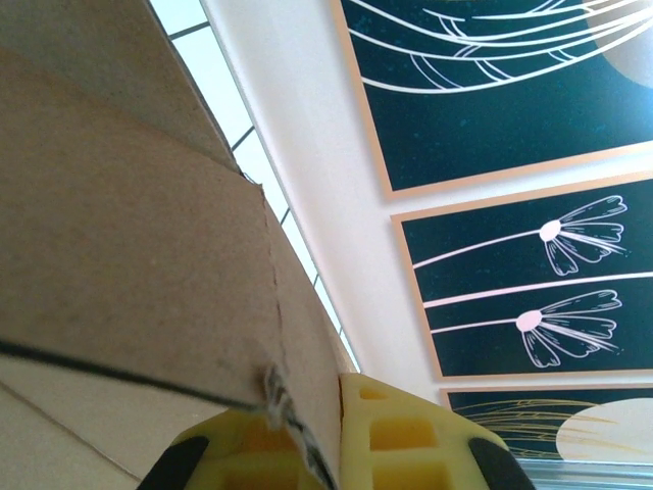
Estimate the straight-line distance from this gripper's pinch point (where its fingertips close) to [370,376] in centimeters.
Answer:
62.7

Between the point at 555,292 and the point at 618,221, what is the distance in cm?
11.7

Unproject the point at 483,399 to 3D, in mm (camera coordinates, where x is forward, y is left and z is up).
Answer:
(672, -266, -255)

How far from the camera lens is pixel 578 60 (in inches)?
14.15

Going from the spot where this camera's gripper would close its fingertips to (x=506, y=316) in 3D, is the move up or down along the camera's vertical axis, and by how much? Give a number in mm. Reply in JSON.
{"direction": "down", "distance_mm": 62}

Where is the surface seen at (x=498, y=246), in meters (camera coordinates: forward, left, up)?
(0.491, -0.212, 0.001)

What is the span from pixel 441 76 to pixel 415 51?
34 millimetres

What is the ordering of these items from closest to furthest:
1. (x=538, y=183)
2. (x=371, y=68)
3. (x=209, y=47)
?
1. (x=209, y=47)
2. (x=371, y=68)
3. (x=538, y=183)

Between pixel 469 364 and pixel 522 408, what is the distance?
13.9cm

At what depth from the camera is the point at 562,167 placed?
0.419 metres

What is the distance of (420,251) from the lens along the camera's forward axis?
517 millimetres

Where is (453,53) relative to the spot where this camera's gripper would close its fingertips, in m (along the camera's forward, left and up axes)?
(0.283, -0.120, 0.216)

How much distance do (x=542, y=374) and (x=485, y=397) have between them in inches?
4.09

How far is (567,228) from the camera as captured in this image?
0.457m

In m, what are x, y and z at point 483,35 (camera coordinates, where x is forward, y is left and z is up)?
(0.363, -0.144, 0.192)

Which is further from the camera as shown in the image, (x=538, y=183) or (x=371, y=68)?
(x=538, y=183)

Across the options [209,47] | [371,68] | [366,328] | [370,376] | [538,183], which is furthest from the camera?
[370,376]

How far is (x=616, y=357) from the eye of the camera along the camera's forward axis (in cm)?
55.9

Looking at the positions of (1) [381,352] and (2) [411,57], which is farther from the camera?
(1) [381,352]

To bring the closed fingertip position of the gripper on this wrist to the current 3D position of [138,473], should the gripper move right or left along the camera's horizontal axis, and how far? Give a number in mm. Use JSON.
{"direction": "left", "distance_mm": 109}

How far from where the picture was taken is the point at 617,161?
404 millimetres

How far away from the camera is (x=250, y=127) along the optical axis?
40.6 centimetres

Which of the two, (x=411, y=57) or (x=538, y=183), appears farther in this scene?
(x=538, y=183)

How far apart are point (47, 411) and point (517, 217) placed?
1.514 feet

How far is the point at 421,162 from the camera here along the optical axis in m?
0.446

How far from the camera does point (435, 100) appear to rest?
1.328 feet

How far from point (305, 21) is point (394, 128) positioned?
13.6 centimetres
